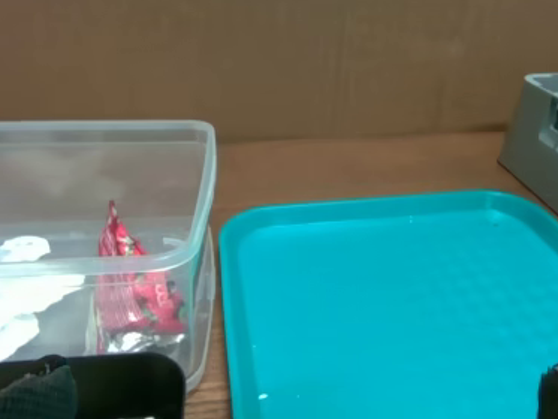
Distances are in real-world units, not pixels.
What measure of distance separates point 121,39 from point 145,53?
0.027 m

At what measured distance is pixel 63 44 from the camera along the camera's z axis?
1.756 ft

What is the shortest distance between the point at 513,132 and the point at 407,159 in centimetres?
12.1

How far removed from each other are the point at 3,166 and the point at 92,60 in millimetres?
210

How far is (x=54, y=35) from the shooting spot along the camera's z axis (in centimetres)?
53.0

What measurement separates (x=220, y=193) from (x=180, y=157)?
0.121 metres

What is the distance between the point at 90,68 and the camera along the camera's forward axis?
1.805 ft

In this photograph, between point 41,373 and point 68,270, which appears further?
point 68,270

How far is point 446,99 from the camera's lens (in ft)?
2.011

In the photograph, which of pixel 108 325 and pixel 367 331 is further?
pixel 367 331

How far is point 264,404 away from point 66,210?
0.234m

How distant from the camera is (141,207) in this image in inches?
15.99

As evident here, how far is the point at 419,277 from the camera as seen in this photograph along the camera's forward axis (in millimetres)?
377

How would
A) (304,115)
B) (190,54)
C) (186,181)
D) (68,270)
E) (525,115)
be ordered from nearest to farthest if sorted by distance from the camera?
1. (68,270)
2. (186,181)
3. (525,115)
4. (190,54)
5. (304,115)

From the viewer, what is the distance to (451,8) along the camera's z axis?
557mm

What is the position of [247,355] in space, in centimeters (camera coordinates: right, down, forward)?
(-2.0, 9.3, 31.2)

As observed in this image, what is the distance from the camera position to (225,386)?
0.962 feet

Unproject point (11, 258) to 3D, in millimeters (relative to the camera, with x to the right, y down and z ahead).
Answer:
(-175, 32, 329)

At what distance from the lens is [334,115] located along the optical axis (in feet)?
1.996

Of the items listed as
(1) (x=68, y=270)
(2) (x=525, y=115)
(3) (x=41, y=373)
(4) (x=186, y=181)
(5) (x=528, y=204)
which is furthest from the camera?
(2) (x=525, y=115)

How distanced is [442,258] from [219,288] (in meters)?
0.185

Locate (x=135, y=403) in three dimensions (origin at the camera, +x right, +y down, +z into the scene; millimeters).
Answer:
(-77, 104, 265)
